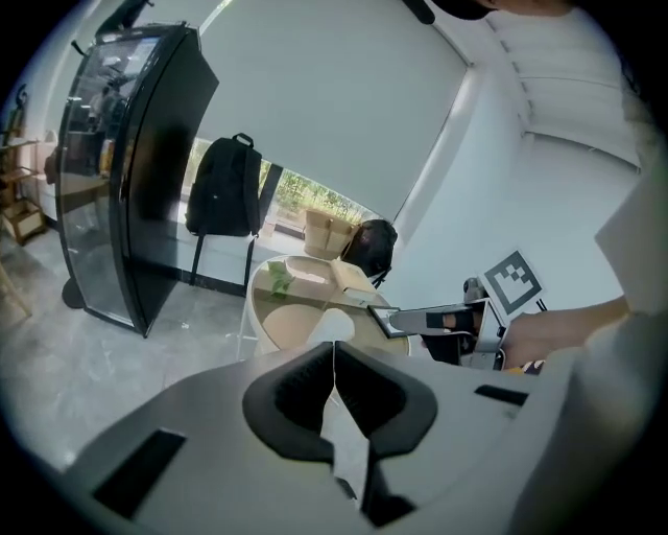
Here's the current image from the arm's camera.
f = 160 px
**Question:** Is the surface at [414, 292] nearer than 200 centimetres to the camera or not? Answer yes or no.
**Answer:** yes

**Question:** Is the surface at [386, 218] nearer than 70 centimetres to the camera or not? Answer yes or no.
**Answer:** no

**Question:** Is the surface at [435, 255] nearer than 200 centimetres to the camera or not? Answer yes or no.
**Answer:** yes

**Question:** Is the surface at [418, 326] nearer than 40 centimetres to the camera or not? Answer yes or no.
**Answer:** yes

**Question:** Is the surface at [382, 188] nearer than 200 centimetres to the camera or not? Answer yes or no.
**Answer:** yes

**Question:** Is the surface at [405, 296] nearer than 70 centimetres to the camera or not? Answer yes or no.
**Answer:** no

